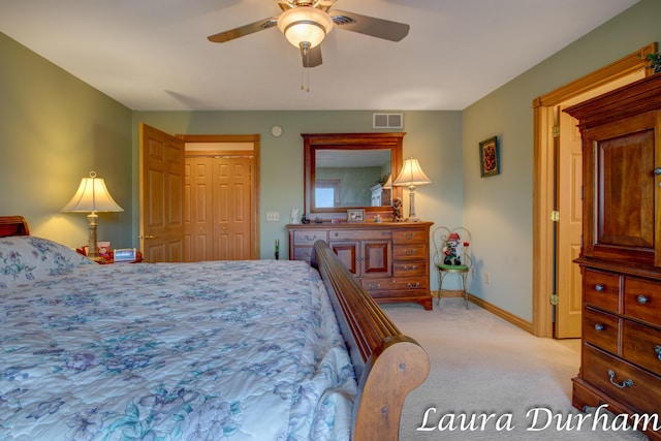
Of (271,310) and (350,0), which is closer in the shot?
(271,310)

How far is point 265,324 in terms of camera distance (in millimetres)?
1021

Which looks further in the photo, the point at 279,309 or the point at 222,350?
the point at 279,309

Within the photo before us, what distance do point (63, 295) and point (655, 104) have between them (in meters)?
2.73

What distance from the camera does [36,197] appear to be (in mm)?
2646

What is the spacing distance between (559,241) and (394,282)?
5.35 feet

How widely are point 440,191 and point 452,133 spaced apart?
0.76 meters

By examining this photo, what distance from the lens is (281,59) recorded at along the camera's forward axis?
8.98ft

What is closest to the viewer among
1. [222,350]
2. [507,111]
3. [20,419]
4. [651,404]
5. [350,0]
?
[20,419]

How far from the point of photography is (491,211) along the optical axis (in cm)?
361

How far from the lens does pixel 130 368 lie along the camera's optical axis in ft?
2.49

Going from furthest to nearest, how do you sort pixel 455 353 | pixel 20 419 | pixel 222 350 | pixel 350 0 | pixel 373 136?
pixel 373 136 → pixel 455 353 → pixel 350 0 → pixel 222 350 → pixel 20 419

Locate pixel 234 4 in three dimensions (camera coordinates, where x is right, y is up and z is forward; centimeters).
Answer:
(-60, 135, 202)

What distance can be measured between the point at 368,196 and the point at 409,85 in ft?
4.61

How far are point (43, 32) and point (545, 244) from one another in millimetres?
4291

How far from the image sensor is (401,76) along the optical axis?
310 cm

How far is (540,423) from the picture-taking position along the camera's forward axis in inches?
67.9

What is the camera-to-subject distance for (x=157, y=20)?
217cm

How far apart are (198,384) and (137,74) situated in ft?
10.7

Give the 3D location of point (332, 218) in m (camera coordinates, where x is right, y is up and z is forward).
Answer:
(0.02, 0.03, 4.10)

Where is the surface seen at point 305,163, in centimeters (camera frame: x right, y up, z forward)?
(-32, 71, 405)

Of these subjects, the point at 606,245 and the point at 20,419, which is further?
the point at 606,245

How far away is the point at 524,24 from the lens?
2.24 metres
